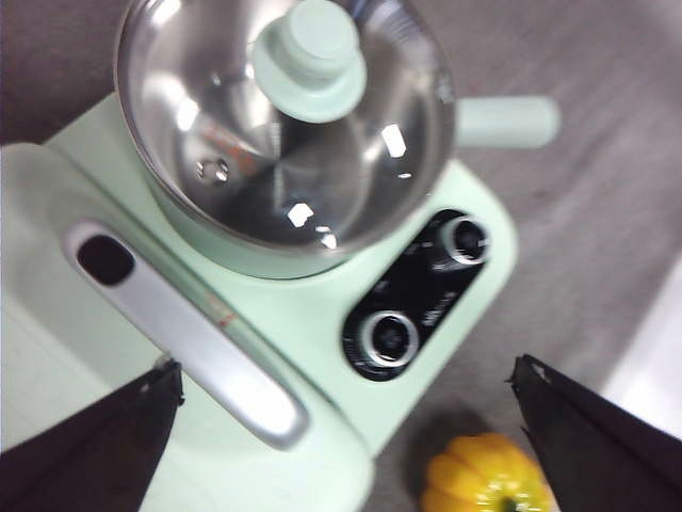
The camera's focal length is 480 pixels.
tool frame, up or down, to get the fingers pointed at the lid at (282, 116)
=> up
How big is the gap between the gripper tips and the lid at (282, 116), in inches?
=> around 5.1 in
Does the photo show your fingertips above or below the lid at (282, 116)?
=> below
